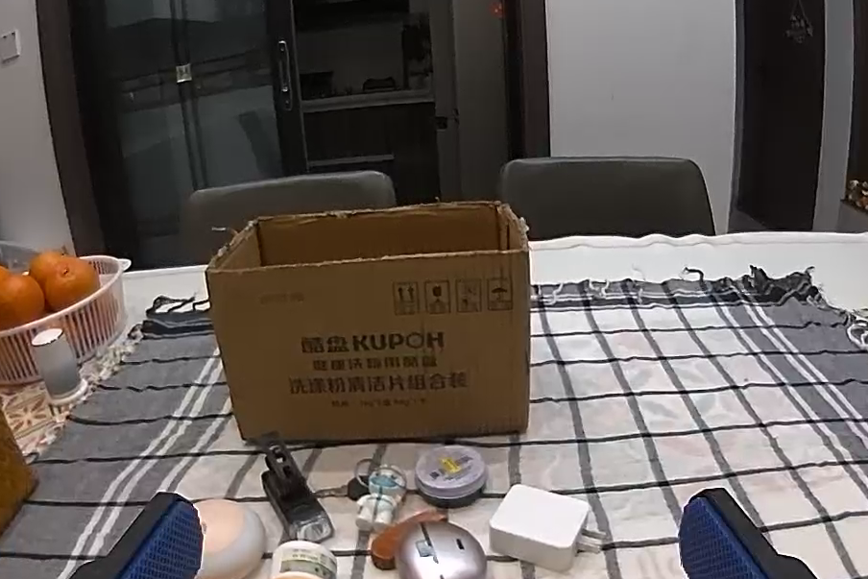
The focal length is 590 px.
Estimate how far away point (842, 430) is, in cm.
41.4
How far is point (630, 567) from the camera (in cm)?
32.9
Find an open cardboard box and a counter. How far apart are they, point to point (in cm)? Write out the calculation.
Open cardboard box: pixel (377, 329), depth ≈ 41.3 cm
Counter: pixel (862, 435), depth ≈ 40.2 cm
Offset across the image ≈ 41.1 cm
Depth offset = 41.3 - 40.2 = 1.1 cm
Straight-line distance = √(offset across the image² + depth offset²) = √(41.1² + 1.1²) = 41.1 cm
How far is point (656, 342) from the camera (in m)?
0.581
